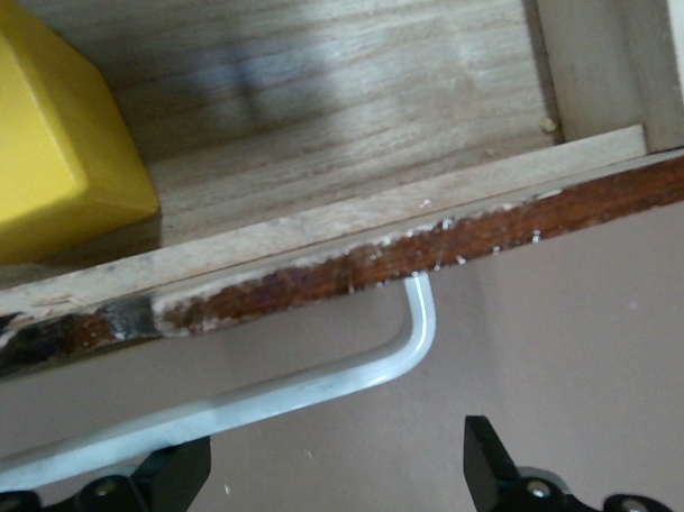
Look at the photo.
How far should the hand move laterally to line up with the handle located at <58, 460>? Report lengths in mm.
Left: 75 mm.

